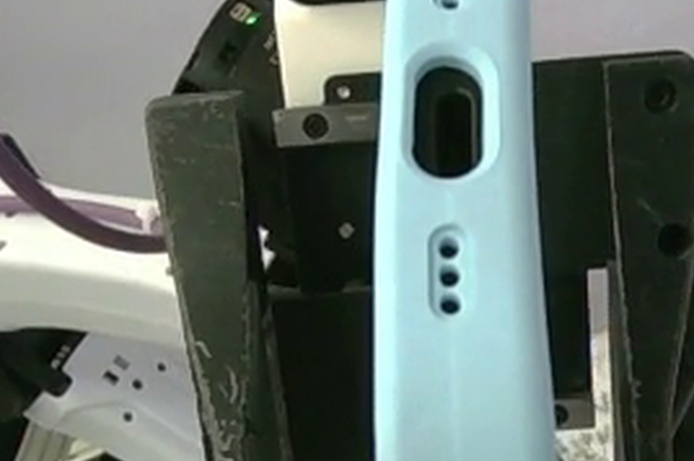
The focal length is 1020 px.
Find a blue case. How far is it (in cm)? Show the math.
Position in the image: (464, 379)
Edges: (376, 321), (544, 312)
Size in pixels = sqrt((544 - 376)**2 + (321 - 312)**2) = 168 px
Actual size ~ 1.4 cm
Distance from the camera = focal length * actual size / size in pixels = 1020 * 1.4 / 168 = 8.5 cm
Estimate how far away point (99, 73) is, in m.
0.734
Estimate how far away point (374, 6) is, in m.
0.246
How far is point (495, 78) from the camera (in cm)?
9.6
